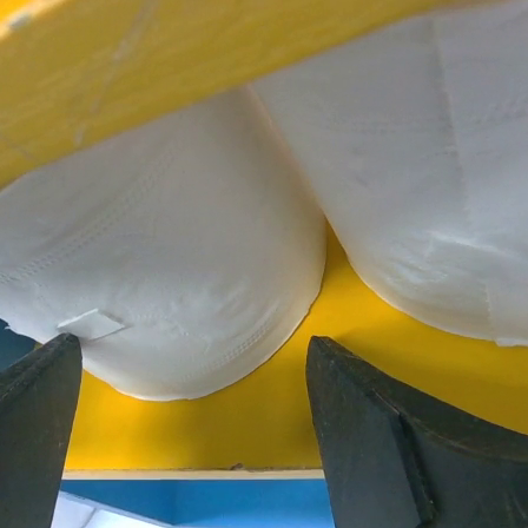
Q: Seen from the camera, which direction should I sweep my arm to get from the white paper towel roll located at (493, 130) over to the plain white roll located at (146, 246): left or right?
A: left
Q: If a second camera were placed far out along the first camera's view direction, facing back at it, which object would it see as more distant, the plain white roll located at (146, 246) or the white paper towel roll located at (493, 130)?
A: the white paper towel roll
Q: If the camera may only move in a straight line, which of the plain white roll located at (146, 246) or the white paper towel roll located at (493, 130) is the shorter trip to bump?
A: the white paper towel roll
Q: In the camera image, does the white paper towel roll located at (493, 130) fail to be on the gripper's right?
A: no
Q: With y pointing up, when moving the mouse from the plain white roll located at (146, 246) to the white paper towel roll located at (493, 130), is the vertical offset positive or negative?
A: positive
Q: Which half of the picture (left or right) would you mask so that the plain white roll located at (146, 246) disappears?
A: left
